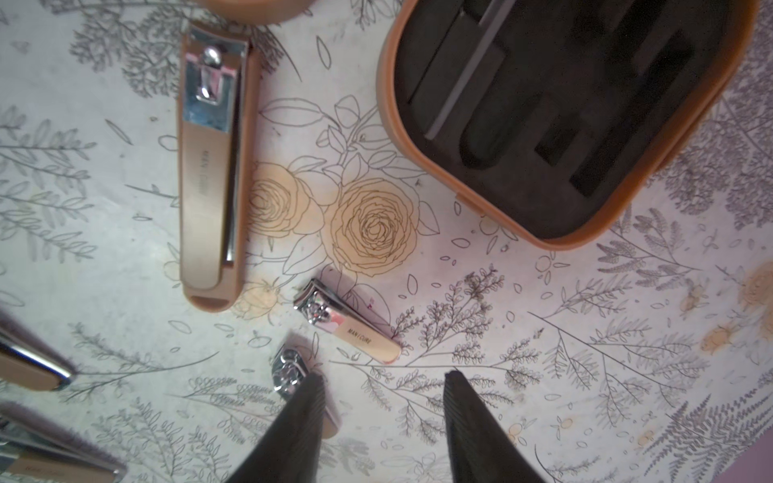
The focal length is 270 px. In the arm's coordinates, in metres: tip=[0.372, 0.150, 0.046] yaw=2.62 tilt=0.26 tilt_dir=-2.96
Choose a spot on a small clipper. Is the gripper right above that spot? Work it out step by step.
Small clipper: pixel (347, 330)
Spot straight below the gripper: (371, 340)
Gap right in the image: about -0.011 m
Gap up in the image: about 0.007 m
Image right, in the arm's axes = (cos(yaw), sin(yaw)) = (cos(2.62), sin(2.62)) = (-0.867, 0.498)
Image up, in the arm's axes = (-sin(yaw), cos(yaw)) = (-0.498, -0.867)
Move = gap right * image right + gap up * image up = -0.011 * (-0.867, 0.498) + 0.007 * (-0.498, -0.867) = (0.006, -0.012) m
New position = tip + move = (0.372, 0.150) + (0.006, -0.012) = (0.378, 0.138) m
Distance to move = sqrt(0.006^2 + (-0.012)^2) = 0.013 m
Lined up (within 0.02 m)? 0.013 < 0.02, so yes
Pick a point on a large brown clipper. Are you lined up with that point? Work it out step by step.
Large brown clipper: pixel (211, 167)
Spot straight below the gripper: (371, 340)
Gap right in the image: about -0.051 m
Gap up in the image: about 0.071 m
Image right, in the arm's axes = (cos(yaw), sin(yaw)) = (cos(2.62), sin(2.62)) = (-0.867, 0.498)
Image up, in the arm's axes = (-sin(yaw), cos(yaw)) = (-0.498, -0.867)
Move = gap right * image right + gap up * image up = -0.051 * (-0.867, 0.498) + 0.071 * (-0.498, -0.867) = (0.009, -0.087) m
New position = tip + move = (0.372, 0.150) + (0.009, -0.087) = (0.381, 0.063) m
Distance to move = sqrt(0.009^2 + (-0.087)^2) = 0.087 m
Lined up (within 0.02 m)? 0.087 >= 0.02, so no
